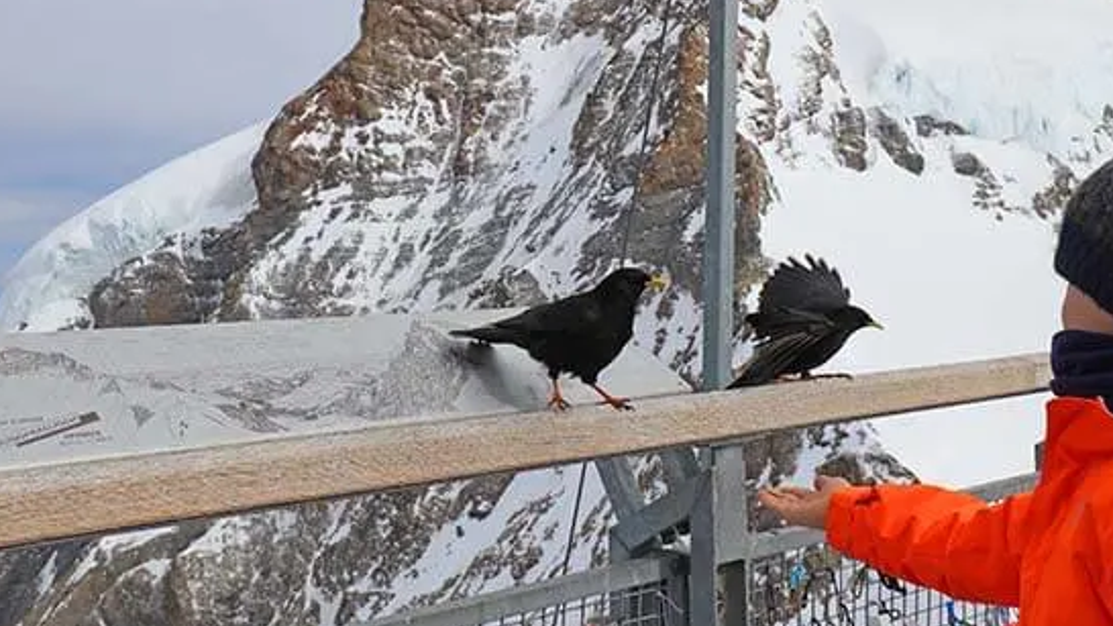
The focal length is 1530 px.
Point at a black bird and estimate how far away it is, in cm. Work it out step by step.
Position in the image: (575, 331)
Endpoints: (453, 335), (665, 284)
Apparent size = sqrt((665 - 453)^2 + (335 - 284)^2) = 218 px
Real size: about 34.9 cm
Distance = focal length * real size / apparent size = 1530 * 34.9 / 218 = 244.9 cm
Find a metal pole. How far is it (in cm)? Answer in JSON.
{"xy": [722, 60], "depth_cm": 272.2}
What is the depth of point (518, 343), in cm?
245.4
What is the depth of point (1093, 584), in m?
1.746
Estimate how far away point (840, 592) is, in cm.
288.8
